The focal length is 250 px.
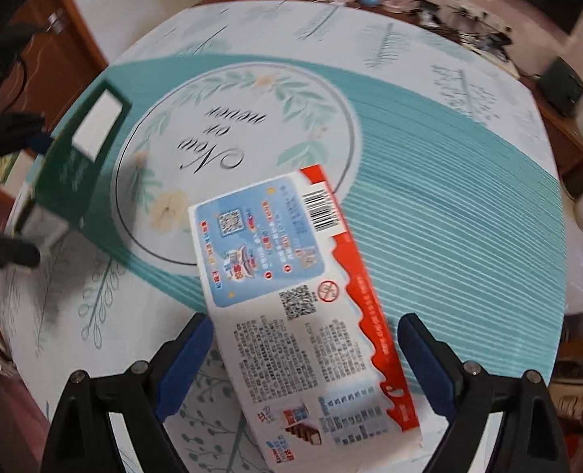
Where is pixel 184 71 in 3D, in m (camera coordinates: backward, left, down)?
(-0.211, 0.120, -0.183)

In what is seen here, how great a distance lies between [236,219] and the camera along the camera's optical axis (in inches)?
5.14

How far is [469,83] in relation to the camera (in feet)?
0.610

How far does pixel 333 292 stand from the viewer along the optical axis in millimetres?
115

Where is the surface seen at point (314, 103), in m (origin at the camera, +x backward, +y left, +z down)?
(-0.175, -0.016, -0.105)

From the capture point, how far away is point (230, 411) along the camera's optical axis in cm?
11.0

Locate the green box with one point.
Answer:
[76,161]

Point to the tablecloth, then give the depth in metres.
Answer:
(445, 218), 0.137 metres

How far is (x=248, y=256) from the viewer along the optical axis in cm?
12.4

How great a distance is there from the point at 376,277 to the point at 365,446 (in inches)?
3.64

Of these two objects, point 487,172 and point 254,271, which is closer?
point 254,271

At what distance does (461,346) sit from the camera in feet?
0.364

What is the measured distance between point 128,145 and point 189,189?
97mm

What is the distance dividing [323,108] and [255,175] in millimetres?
78

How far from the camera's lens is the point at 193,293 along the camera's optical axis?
13.3cm

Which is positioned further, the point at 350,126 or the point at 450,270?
the point at 350,126

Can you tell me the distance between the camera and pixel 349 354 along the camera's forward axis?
10.4 centimetres

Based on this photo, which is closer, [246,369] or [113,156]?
[246,369]

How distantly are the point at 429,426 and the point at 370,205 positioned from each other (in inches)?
5.58
